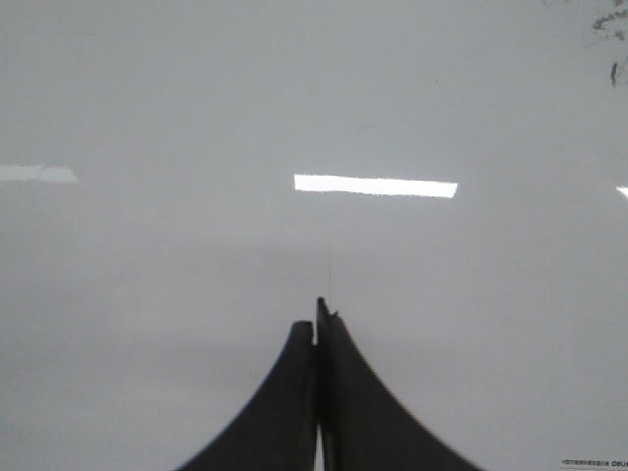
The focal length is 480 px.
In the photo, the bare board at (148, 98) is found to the left of the gripper.
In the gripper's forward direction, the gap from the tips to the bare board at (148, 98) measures 22.8 cm.
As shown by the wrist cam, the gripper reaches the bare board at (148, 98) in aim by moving up.
